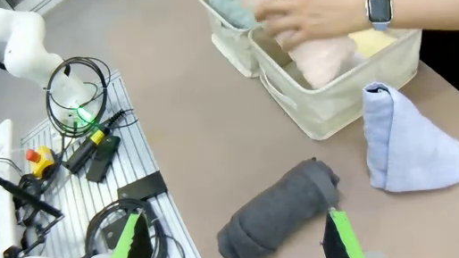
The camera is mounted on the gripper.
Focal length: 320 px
[request] I want to know how far the dark grey roll at <281, 211> is from the camera.
[reply] The depth is 45.8cm.
[request] What depth would a depth sensor at the camera report for the metal rack at <138, 149>?
[reply] Somewhere near 88.5cm.
[request] the dark grey roll at <281, 211>, width
[reply] It measures about 8.1cm.
[request] Longest side of the dark grey roll at <281, 211> — how long?
[reply] 21.5cm or so.
